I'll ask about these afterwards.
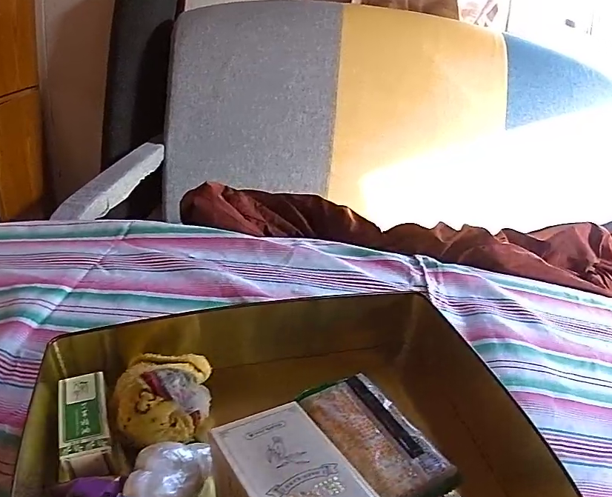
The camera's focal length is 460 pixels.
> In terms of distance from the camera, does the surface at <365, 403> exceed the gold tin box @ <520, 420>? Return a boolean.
true
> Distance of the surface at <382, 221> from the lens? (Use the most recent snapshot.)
105.1 cm
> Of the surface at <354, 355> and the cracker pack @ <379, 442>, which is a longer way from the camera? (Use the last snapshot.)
the surface at <354, 355>
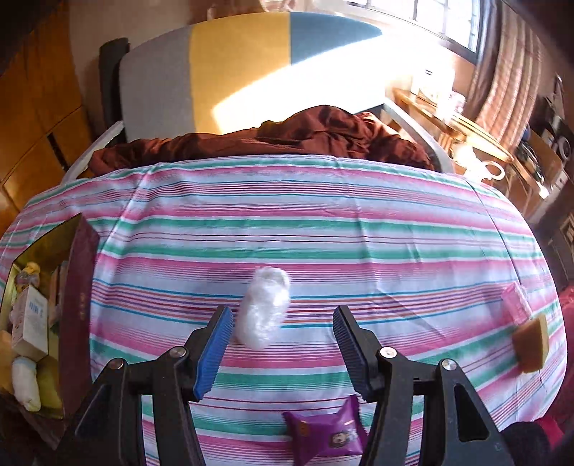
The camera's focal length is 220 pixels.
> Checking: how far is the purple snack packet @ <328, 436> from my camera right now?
11.6 cm
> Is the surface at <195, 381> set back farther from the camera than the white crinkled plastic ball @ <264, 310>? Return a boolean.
false
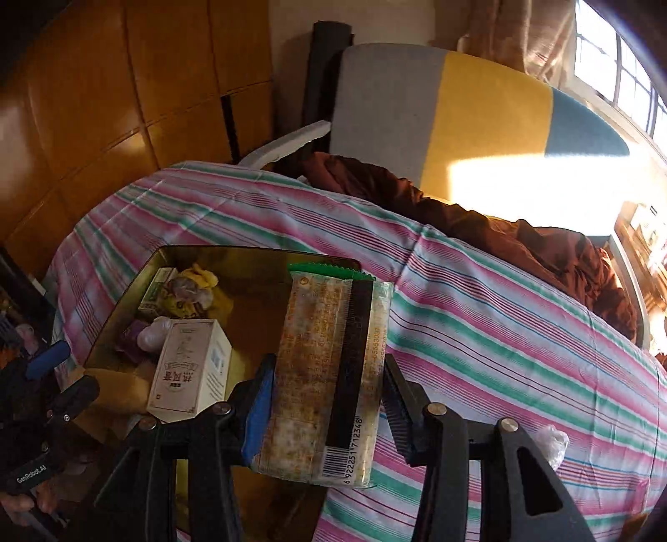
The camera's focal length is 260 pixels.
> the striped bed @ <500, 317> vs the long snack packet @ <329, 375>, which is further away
the striped bed
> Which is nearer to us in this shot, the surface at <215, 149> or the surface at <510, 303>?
the surface at <510, 303>
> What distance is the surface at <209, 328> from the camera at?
21.4 cm
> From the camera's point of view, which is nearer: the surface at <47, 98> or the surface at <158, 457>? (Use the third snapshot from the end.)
the surface at <158, 457>
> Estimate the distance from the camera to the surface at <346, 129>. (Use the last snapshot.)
81.9 cm
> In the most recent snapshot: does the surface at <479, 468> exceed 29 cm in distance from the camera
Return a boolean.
false
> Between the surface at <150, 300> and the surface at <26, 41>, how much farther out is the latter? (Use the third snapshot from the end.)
68.2 cm
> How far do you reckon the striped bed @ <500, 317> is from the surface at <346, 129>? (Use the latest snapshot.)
85.5 cm
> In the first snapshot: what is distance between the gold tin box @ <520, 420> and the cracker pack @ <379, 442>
8.7 cm
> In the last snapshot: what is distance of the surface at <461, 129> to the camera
61.5 cm
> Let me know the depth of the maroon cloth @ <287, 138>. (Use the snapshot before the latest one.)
45.5 cm
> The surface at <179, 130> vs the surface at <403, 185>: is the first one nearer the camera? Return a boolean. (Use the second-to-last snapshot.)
false
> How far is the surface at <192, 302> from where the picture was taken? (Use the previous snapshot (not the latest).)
21.2 cm
